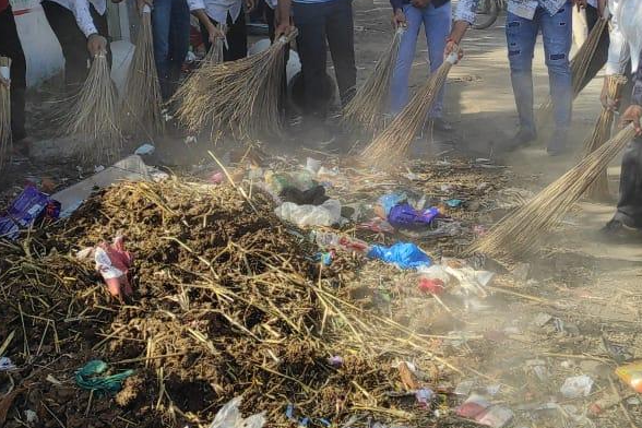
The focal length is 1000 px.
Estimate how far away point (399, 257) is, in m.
4.512
